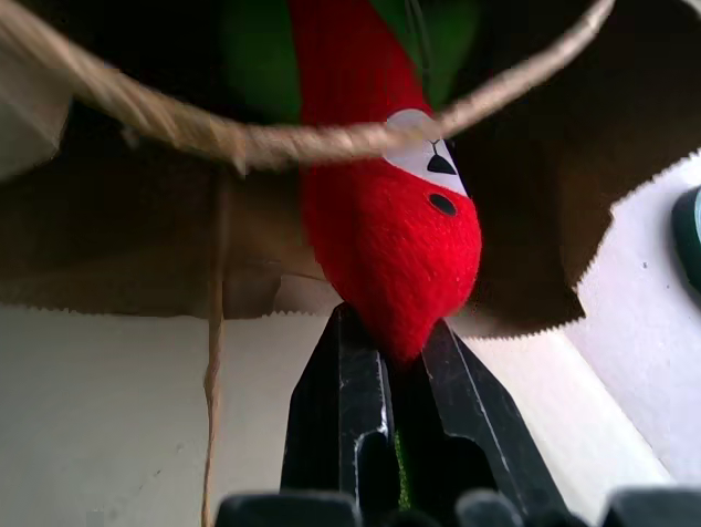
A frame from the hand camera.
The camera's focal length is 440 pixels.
Pick the farther one: the spot at column 385, row 167 or the spot at column 640, row 330. the spot at column 640, row 330
What's the distance to the red plush toy at column 388, row 237 from the camera position (m)? 0.071 m
Find the depth of the spot at column 370, row 252. (Unit: m) 0.071 m
